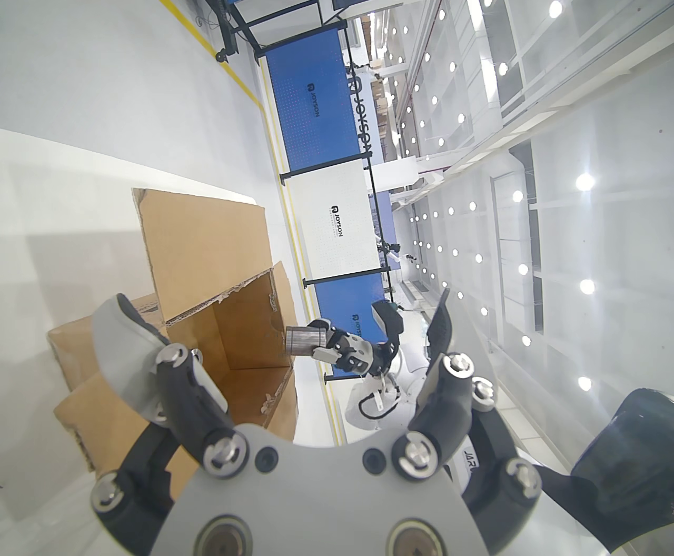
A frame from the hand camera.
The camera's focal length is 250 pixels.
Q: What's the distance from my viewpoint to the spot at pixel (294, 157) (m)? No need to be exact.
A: 3.1 metres
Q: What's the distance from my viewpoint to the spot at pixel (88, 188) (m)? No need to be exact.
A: 0.3 metres
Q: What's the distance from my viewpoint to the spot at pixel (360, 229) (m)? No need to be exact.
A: 3.2 metres
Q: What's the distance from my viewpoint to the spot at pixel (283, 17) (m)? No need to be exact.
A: 2.4 metres
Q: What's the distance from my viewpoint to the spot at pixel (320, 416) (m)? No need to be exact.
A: 3.3 metres
